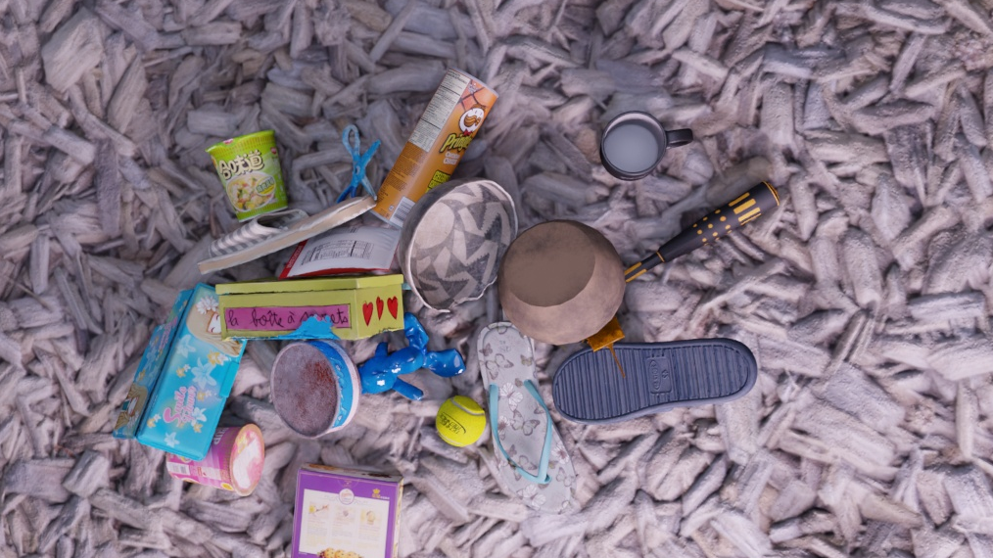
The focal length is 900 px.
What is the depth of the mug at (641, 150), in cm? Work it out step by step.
Opposite edges: (599, 141), (692, 141)
True span ≈ 11.6 cm
Apparent span = 692 - 599 = 93 px
Depth = focal length * true span / apparent span = 900 * 11.6 / 93 = 112.3 cm
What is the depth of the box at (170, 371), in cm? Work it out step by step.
Opposite edges: (215, 288), (155, 448)
True span ≈ 23.3 cm
Apparent span = sqrt((215 - 155)^2 + (448 - 288)^2) = 171 px
Depth = focal length * true span / apparent span = 900 * 23.3 / 171 = 122.6 cm
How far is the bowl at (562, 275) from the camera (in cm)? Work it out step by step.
Opposite edges: (497, 284), (626, 285)
True span ≈ 16.1 cm
Apparent span = sqrt((626 - 497)^2 + (285 - 284)^2) = 129 px
Depth = focal length * true span / apparent span = 900 * 16.1 / 129 = 112.3 cm
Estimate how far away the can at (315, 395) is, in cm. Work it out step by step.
Opposite edges: (313, 340), (313, 438)
True span ≈ 13.2 cm
Apparent span = 438 - 340 = 98 px
Depth = focal length * true span / apparent span = 900 * 13.2 / 98 = 121.2 cm
